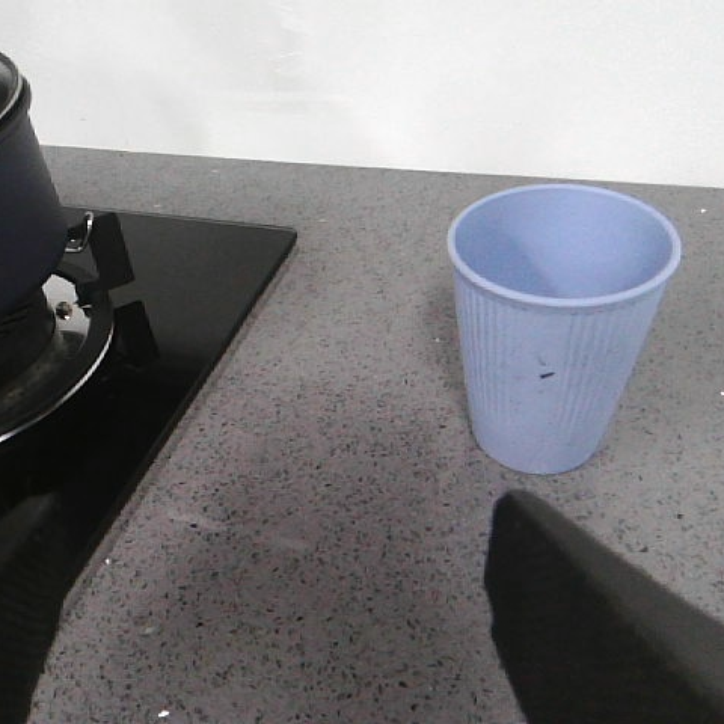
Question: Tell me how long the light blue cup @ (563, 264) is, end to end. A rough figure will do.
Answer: approx. 120 mm

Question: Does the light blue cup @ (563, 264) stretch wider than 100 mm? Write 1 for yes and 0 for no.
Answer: 0

